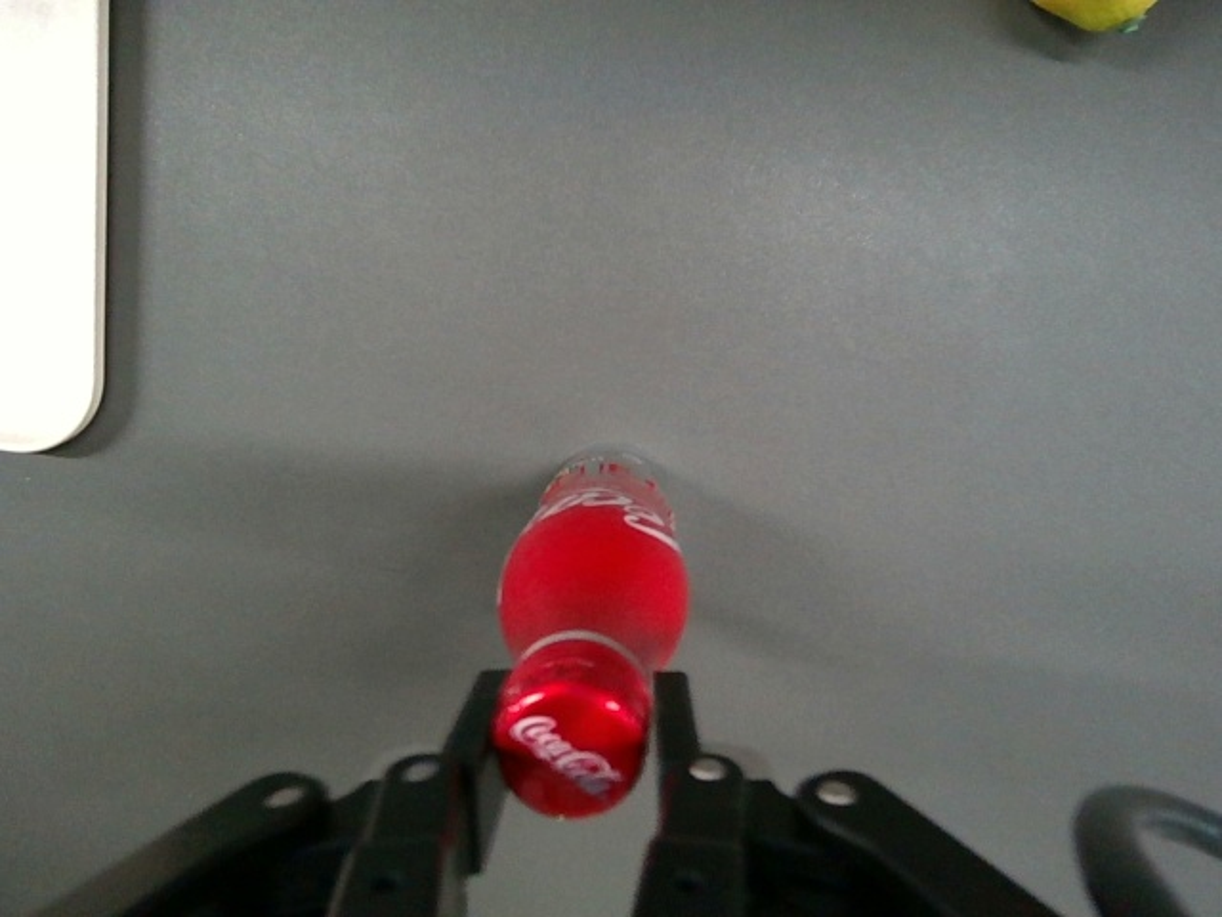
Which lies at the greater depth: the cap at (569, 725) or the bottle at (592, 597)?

the bottle

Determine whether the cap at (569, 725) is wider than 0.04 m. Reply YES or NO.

NO

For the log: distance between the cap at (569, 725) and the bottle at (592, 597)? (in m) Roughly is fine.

approx. 0.04 m

